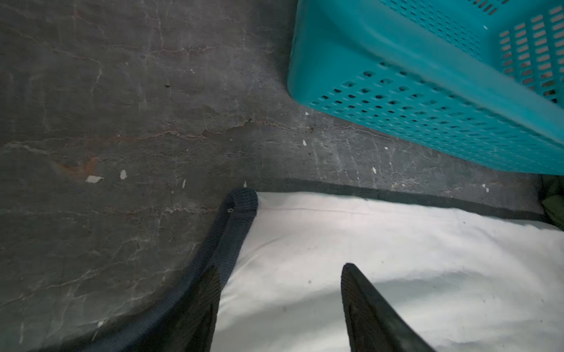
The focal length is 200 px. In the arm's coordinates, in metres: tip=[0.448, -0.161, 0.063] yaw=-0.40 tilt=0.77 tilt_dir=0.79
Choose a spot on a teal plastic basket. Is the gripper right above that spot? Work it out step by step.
Teal plastic basket: pixel (445, 74)
Going straight down, the gripper lands at: (260, 263)
Error right in the image ≈ 0.063 m
Error up in the image ≈ 0.087 m
Image right, in the arm's axes = (cos(yaw), sin(yaw)) = (cos(-0.40), sin(-0.40)) = (0.921, -0.389)
Image up, in the arm's axes = (-sin(yaw), cos(yaw)) = (0.389, 0.921)
Move = error right * image right + error up * image up = 0.063 * (0.921, -0.389) + 0.087 * (0.389, 0.921) = (0.092, 0.056) m
Goal = tip + move = (0.448, -0.161) + (0.092, 0.056) = (0.540, -0.105) m
Distance to move = sqrt(0.092^2 + 0.056^2) = 0.108 m
Lined up (within 0.02 m)? 0.108 >= 0.02, so no
